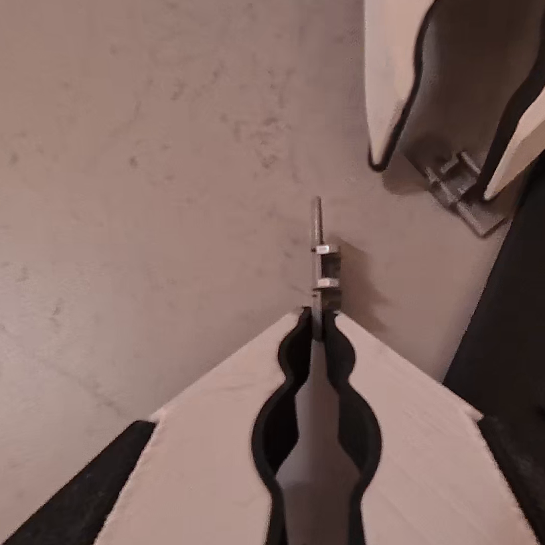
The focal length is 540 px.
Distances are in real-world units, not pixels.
Measured point to point, the point at (x=5, y=132) and the point at (x=241, y=371) are 12.9 centimeters apart.
The segment joining the point at (x=93, y=184) and the point at (x=266, y=444) has a length of 12.1 centimeters.
The real-world distance between the point at (x=183, y=38) and the point at (x=473, y=169) is approximately 10.5 centimeters.
Along the camera's viewing axis, the point at (x=473, y=169) is 17.9 centimeters out.
Relative to the camera, the point at (x=241, y=371) sits at a depth of 10.7 centimeters.
